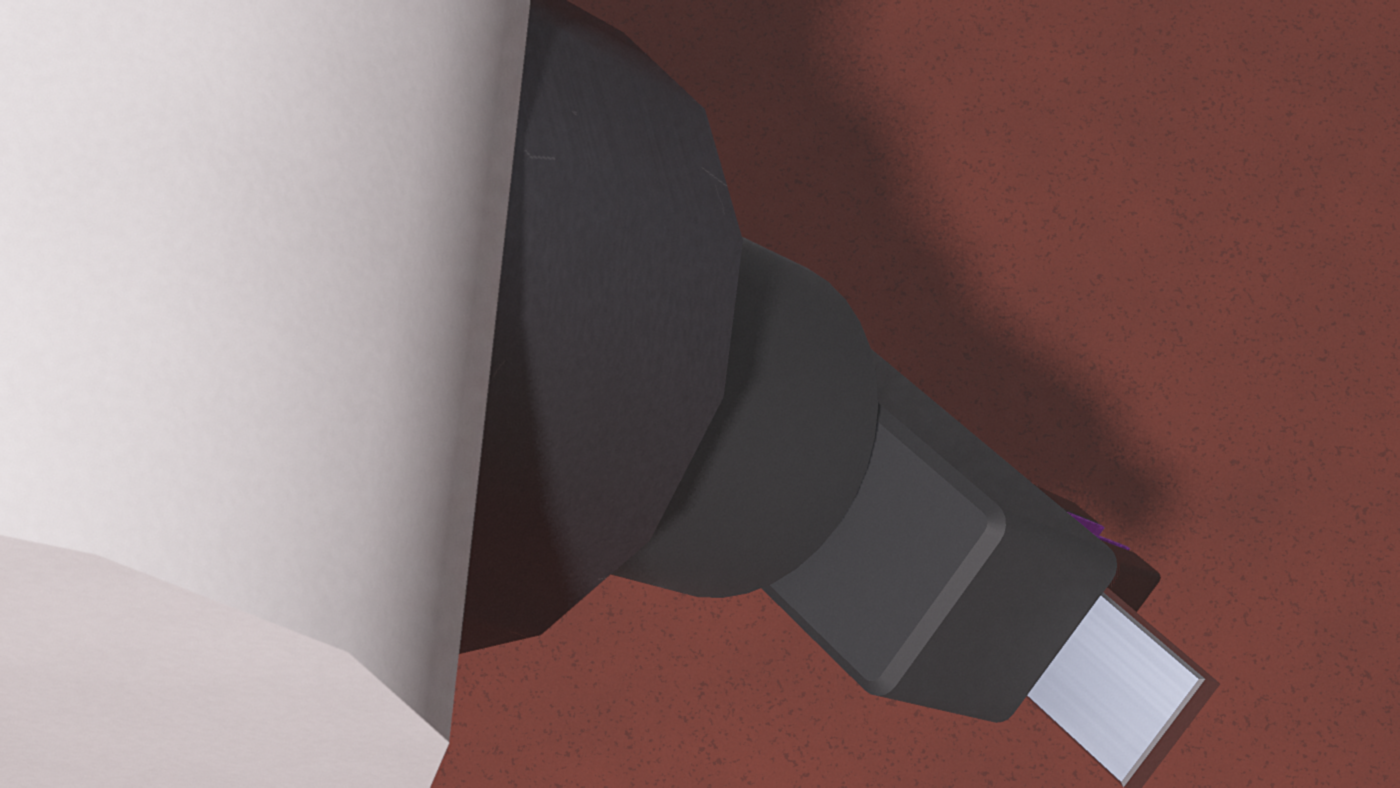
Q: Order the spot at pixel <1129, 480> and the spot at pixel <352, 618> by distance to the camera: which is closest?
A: the spot at pixel <352, 618>
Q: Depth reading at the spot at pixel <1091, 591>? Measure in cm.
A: around 29.9 cm
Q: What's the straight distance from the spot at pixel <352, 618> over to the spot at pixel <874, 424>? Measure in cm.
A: around 13.2 cm
